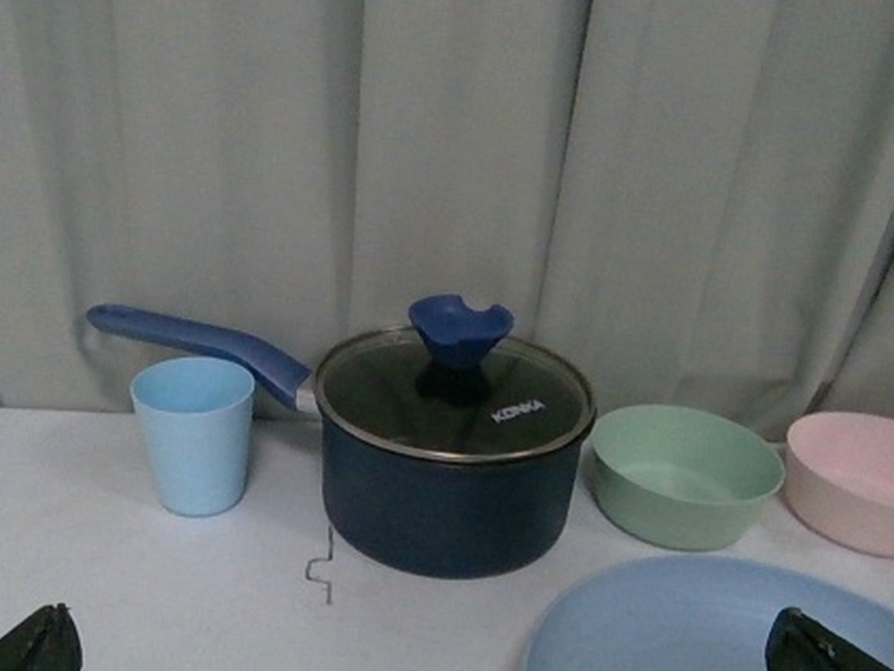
- sideways offset of the blue cup at (208,466) from fingertips: left: 82 mm
- jaw tips to the blue cup at (208,466) forward along the tool axis: 368 mm
